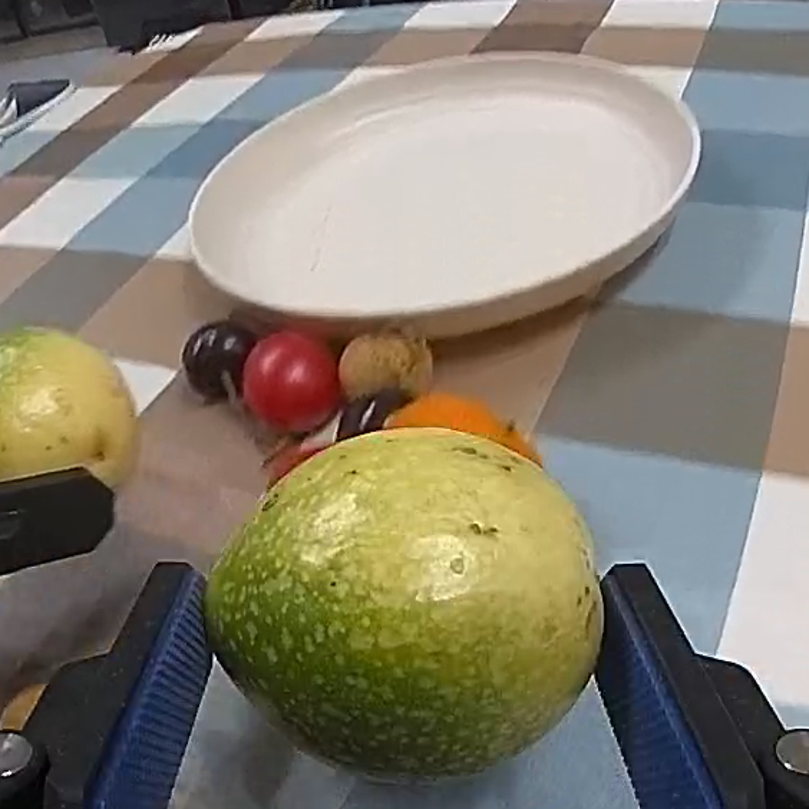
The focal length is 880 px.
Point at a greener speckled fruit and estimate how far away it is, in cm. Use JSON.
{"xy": [402, 603], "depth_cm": 9.5}
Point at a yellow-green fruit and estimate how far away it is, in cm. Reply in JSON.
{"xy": [36, 402], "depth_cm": 17.7}
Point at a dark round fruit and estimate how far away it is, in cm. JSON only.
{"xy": [218, 350], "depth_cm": 27.5}
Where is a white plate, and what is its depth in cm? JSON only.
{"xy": [466, 195], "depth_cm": 34.4}
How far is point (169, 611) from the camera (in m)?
0.104
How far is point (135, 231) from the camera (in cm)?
39.8
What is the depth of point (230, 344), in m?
0.276
